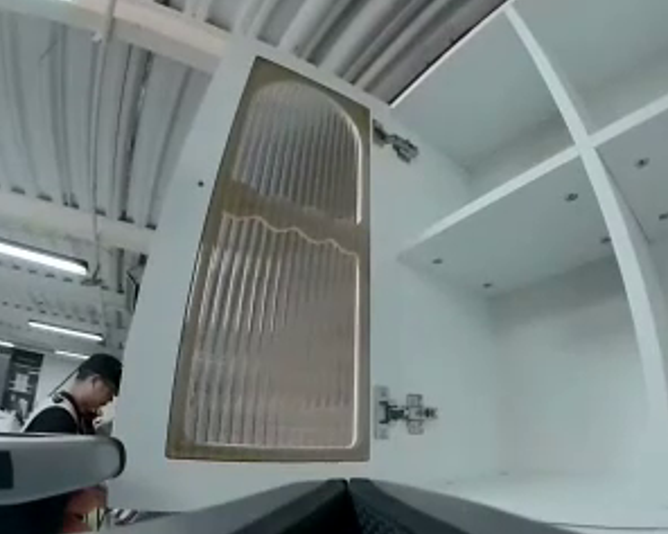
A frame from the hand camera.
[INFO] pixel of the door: x=271, y=303
